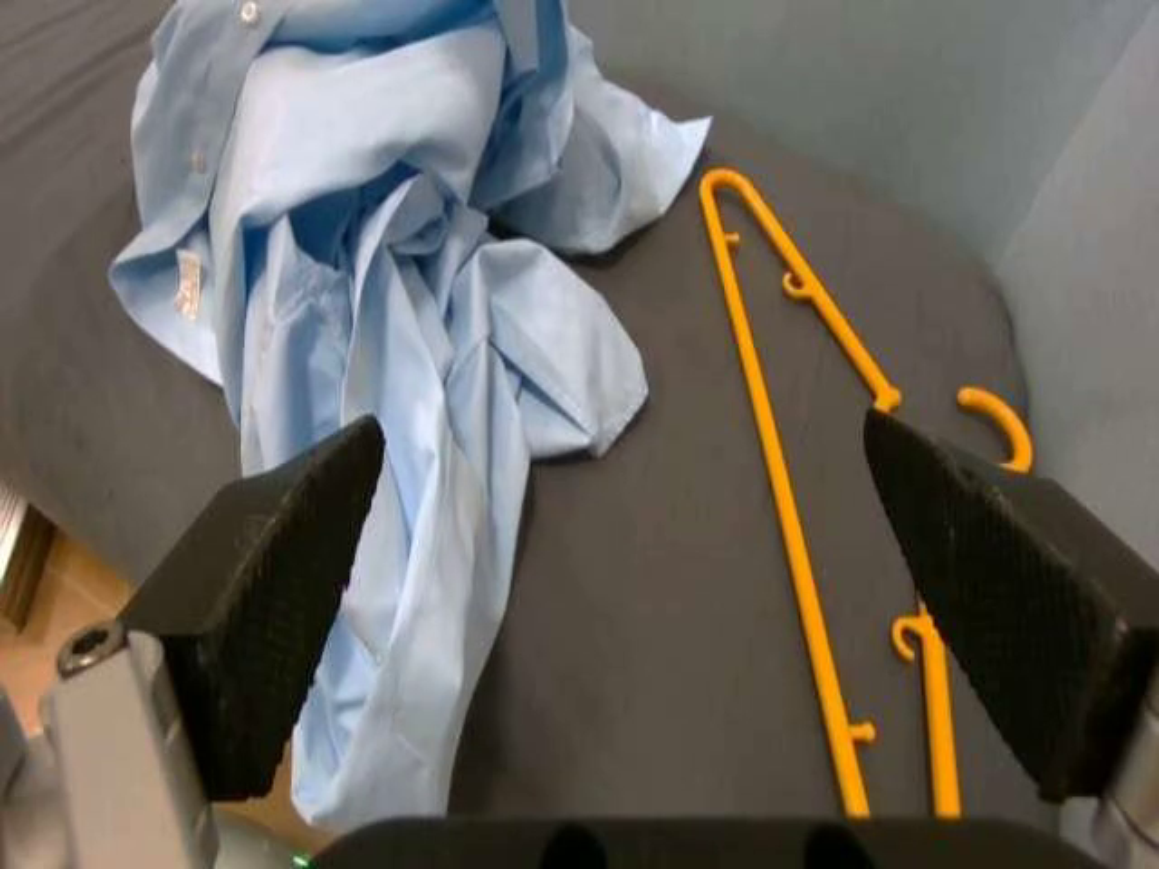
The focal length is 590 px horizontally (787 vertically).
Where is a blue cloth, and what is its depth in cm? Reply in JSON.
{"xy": [328, 145], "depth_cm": 29.5}
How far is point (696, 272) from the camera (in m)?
0.459
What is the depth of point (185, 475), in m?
0.341
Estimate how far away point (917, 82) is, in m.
0.572
